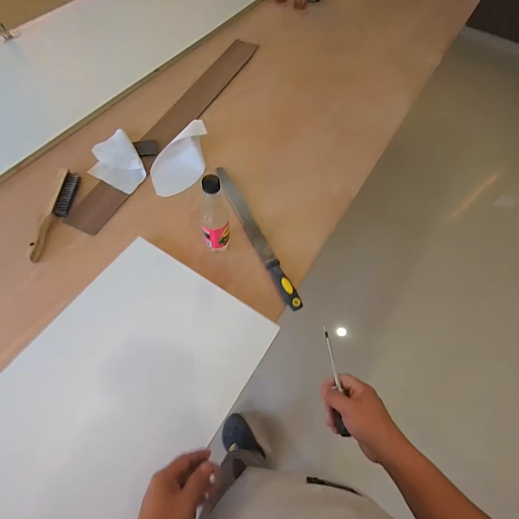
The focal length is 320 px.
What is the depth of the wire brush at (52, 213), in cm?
69.4
